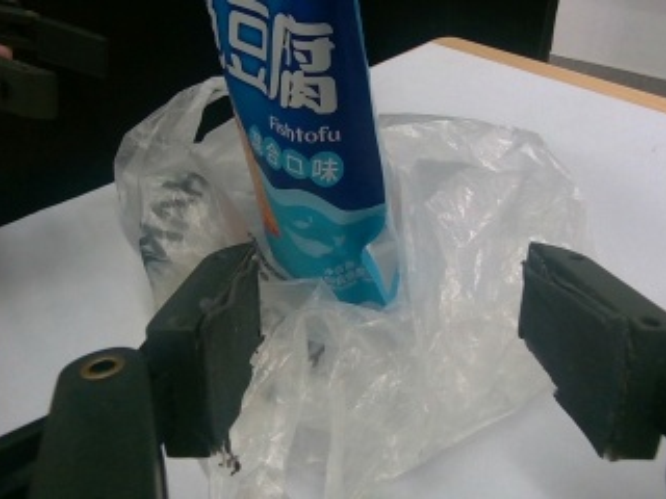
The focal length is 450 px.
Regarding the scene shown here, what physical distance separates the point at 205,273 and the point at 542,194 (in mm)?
187

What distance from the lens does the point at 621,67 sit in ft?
5.087

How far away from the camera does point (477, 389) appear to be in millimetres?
216

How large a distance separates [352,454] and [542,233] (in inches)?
5.33

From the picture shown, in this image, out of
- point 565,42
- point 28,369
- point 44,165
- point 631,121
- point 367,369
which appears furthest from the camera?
point 565,42

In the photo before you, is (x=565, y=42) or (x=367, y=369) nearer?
(x=367, y=369)

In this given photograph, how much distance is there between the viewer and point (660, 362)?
0.064m

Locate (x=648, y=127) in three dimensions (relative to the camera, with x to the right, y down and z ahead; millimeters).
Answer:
(248, -96, 343)

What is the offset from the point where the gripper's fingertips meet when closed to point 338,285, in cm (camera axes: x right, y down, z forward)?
(-1.1, 1.3, 13.4)

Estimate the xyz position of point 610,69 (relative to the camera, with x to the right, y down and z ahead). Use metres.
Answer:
(1.006, -0.652, 1.582)

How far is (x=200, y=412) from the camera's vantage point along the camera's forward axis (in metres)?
0.072

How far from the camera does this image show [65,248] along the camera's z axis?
1.145 feet

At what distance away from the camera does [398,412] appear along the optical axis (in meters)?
0.214

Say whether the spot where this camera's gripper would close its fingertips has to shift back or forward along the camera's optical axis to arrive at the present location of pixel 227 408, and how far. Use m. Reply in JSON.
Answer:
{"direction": "back", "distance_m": 0.034}

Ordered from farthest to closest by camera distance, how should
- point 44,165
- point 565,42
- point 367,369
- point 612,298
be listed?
point 565,42 → point 44,165 → point 367,369 → point 612,298

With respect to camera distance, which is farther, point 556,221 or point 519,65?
point 519,65

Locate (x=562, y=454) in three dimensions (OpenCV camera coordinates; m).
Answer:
(0.099, 0.088, 0.189)

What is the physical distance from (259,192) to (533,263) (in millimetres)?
184

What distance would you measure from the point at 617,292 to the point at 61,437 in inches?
3.31

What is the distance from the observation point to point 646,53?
1461mm

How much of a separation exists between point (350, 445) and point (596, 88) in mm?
392

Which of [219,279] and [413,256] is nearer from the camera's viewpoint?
[219,279]

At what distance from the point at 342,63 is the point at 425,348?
0.120 meters

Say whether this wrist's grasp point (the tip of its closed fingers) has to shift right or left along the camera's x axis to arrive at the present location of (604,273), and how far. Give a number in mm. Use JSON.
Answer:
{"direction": "right", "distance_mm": 37}

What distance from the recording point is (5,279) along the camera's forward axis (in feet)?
1.097

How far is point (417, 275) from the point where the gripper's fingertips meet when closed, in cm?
9.5

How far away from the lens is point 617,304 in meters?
0.070
